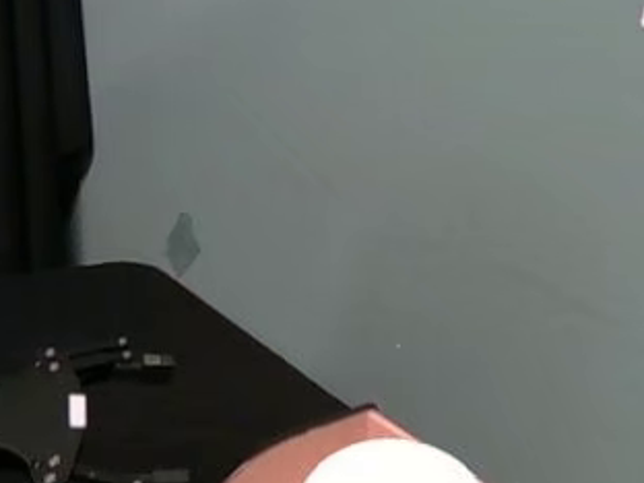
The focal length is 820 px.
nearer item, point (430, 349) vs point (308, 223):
Point (430, 349).
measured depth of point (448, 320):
62 cm.
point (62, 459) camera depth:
40 cm.
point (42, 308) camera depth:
83 cm.
